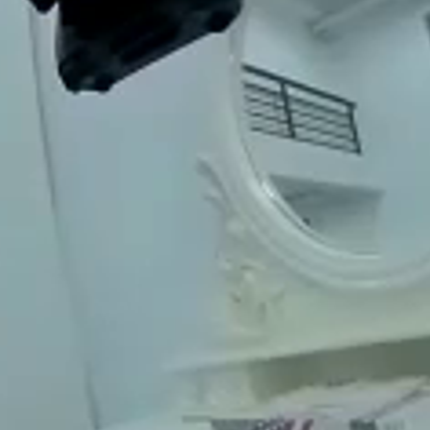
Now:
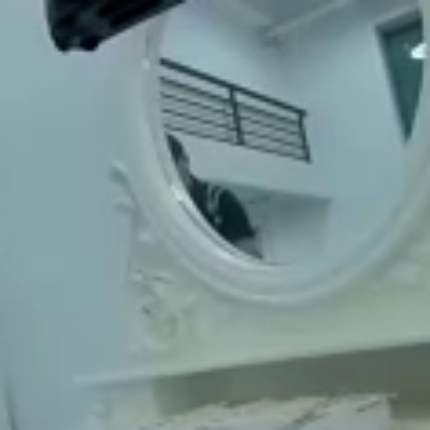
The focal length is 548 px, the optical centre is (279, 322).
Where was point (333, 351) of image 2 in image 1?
out of view
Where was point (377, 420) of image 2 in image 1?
out of view
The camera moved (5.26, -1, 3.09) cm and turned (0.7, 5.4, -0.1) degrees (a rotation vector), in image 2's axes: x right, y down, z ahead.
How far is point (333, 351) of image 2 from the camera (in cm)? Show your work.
Same point in image 1: out of view, so can't triangulate
Depth by eye ≈ 54.8 cm
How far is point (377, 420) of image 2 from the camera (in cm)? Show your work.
Same point in image 1: out of view, so can't triangulate
Depth by eye ≈ 48.5 cm
